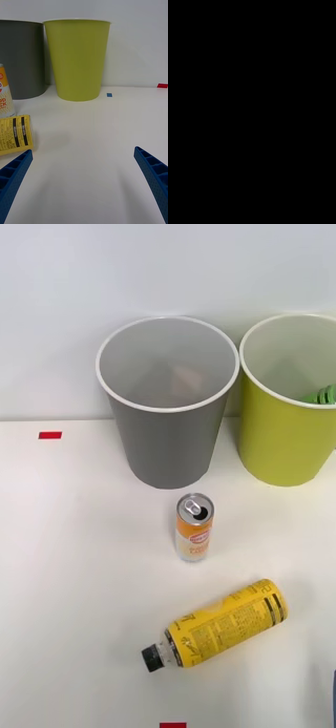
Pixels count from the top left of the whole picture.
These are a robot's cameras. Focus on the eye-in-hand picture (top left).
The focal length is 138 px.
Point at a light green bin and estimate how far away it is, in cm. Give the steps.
Location: (77, 59)
Edges: (76, 19), (76, 101)
Size in the image = 101 - 19 = 82 px
Actual size ≈ 22.9 cm
Depth = focal length · actual size / size in the image = 138 · 22.9 / 82 = 38.5 cm
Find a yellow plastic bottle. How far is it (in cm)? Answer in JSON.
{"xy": [15, 134], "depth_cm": 22.1}
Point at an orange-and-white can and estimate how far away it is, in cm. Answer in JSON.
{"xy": [5, 93], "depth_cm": 31.2}
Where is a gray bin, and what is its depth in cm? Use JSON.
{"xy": [21, 59], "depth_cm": 40.2}
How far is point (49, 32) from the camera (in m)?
0.38
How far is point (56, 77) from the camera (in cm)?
44.5
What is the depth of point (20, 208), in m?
0.17
